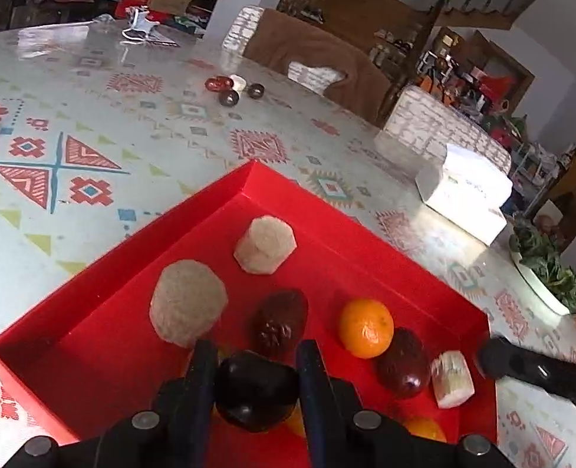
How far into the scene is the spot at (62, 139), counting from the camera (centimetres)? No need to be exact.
25cm
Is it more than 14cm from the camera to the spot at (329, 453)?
nope
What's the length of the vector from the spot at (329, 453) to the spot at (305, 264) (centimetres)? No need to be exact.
20cm
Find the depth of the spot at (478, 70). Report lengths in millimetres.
2768mm
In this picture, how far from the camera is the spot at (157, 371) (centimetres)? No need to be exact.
15cm
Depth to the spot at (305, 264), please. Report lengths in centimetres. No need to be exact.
26cm
